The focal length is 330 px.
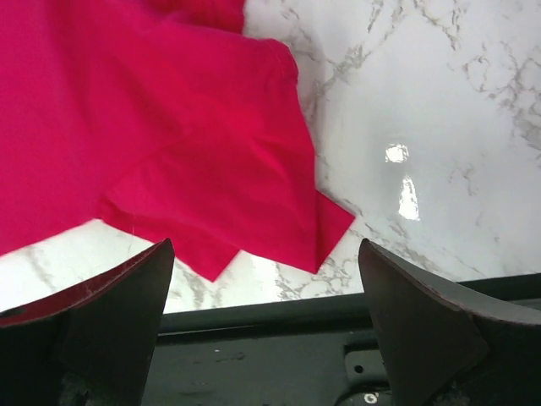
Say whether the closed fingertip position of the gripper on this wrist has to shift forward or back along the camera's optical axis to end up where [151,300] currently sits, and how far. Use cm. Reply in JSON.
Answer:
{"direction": "back", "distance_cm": 2.7}

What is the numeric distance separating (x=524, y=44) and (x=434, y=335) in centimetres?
19.7

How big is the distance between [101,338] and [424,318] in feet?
0.28

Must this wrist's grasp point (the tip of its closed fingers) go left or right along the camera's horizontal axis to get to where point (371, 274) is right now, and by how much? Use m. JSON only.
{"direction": "right", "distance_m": 0.044}

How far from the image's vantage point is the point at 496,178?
0.20 m

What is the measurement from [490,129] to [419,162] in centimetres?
4.5

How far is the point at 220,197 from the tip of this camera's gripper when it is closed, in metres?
0.10

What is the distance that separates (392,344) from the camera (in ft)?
0.36

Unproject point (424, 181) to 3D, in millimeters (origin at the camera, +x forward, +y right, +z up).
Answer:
(217, 103, 15)

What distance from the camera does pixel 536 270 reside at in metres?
0.21

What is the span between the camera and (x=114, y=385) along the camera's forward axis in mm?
94

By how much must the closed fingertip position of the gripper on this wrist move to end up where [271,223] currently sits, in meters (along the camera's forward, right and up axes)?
(0.088, 0.004, 0.007)

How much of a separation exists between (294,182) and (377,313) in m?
0.12

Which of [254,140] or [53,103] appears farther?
[53,103]

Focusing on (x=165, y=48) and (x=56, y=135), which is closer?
(x=165, y=48)

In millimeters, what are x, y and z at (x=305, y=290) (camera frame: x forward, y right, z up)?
(252, 28, -66)

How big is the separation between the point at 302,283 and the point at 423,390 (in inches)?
6.43

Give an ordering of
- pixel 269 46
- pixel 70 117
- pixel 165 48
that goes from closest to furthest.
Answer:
pixel 269 46
pixel 165 48
pixel 70 117

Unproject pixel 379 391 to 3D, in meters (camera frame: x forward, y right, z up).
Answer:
(0.241, 0.082, -0.138)

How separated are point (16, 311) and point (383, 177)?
0.20 m

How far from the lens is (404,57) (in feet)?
0.68

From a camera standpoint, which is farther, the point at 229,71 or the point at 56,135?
the point at 56,135

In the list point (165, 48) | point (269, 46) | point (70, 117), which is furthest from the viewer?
point (70, 117)

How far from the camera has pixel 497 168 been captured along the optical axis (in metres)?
0.20

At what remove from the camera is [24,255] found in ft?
1.06

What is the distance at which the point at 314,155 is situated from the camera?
0.745 feet

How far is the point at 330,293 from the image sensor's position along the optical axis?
0.25 m
